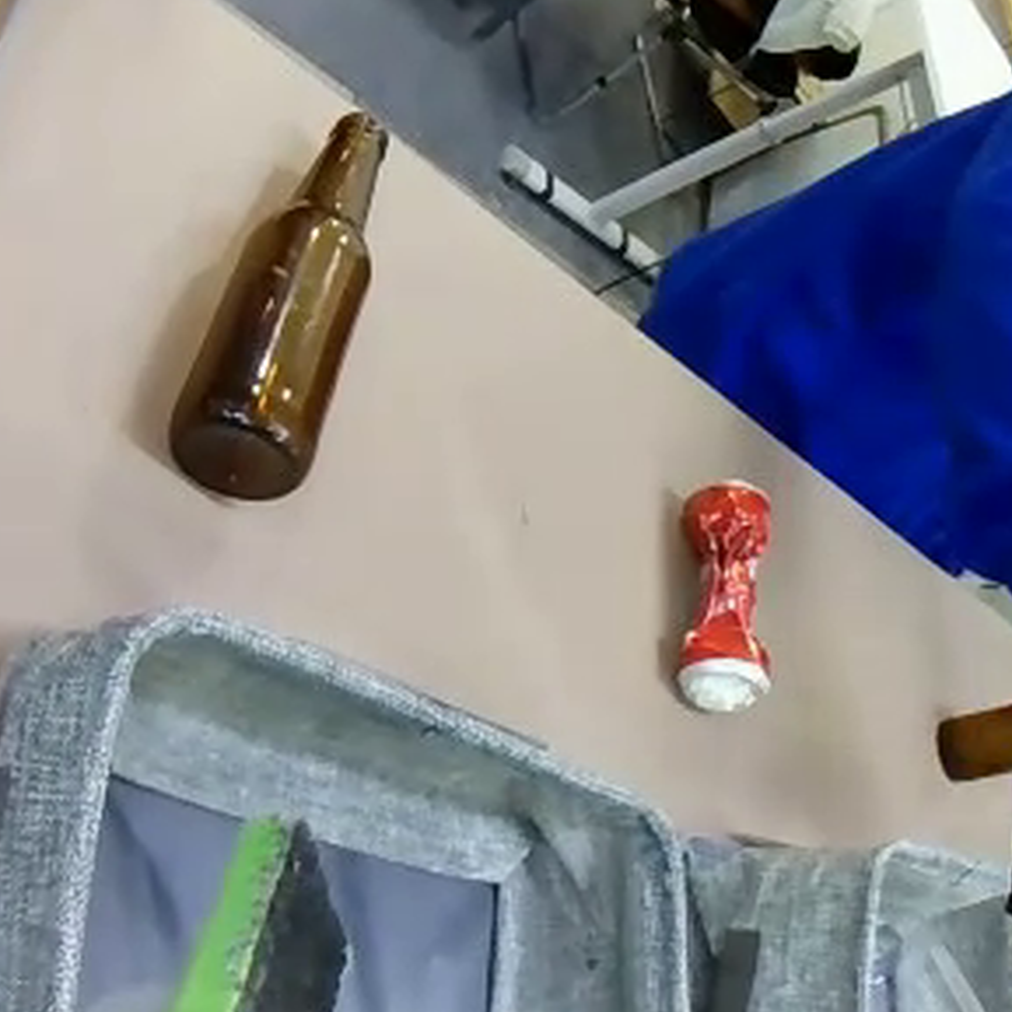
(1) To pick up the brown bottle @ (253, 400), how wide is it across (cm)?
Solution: 5.0
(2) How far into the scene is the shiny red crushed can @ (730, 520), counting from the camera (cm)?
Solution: 72.4
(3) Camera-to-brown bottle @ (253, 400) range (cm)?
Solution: 44.0
